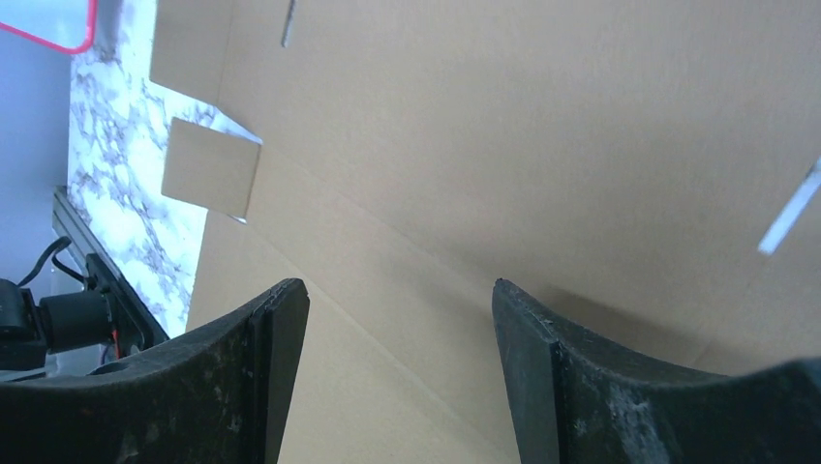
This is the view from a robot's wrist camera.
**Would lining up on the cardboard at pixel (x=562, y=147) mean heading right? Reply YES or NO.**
YES

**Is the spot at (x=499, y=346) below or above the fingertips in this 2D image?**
below

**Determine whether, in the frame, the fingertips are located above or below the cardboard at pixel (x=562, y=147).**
below

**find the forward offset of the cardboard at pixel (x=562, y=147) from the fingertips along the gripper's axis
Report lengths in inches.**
1.7 in

